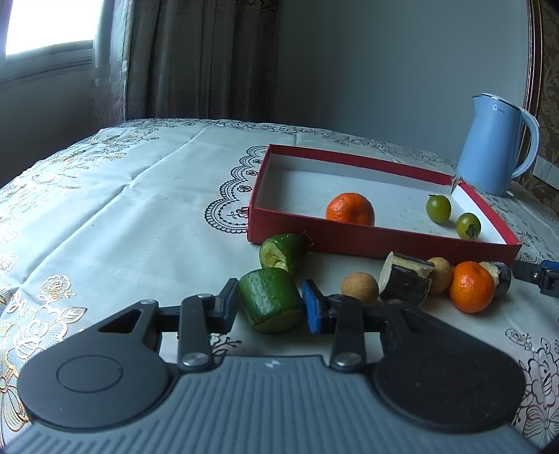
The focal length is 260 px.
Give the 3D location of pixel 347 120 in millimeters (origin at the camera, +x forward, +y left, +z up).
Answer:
(1169, -366, 498)

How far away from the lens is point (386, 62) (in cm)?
96.1

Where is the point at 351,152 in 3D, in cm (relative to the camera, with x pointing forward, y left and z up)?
(50.9, -16.2, 14.6)

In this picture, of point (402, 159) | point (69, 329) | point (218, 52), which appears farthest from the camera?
point (218, 52)

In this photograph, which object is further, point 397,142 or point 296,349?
point 397,142

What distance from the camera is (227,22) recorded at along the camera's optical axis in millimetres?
783

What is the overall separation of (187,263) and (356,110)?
119.4 cm

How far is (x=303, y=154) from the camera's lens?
359mm

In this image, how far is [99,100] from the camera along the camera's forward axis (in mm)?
626

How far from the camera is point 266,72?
1.196 meters

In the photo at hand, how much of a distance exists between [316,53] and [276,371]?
53.53 inches

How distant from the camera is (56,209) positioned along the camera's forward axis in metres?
0.224

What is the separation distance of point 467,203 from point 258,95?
1170mm

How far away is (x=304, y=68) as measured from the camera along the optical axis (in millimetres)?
1139

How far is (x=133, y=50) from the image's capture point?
22.09 inches

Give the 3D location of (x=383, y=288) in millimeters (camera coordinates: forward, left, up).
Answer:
(170, -79, -47)

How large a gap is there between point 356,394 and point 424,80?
1296mm

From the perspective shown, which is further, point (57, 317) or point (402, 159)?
point (402, 159)

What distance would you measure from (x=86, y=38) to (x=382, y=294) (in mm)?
1012

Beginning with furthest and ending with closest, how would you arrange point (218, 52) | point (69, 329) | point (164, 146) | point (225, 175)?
point (218, 52) → point (164, 146) → point (225, 175) → point (69, 329)

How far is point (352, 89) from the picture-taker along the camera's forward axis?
1090 mm

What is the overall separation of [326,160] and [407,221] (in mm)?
145

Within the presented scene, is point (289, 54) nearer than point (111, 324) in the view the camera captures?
No
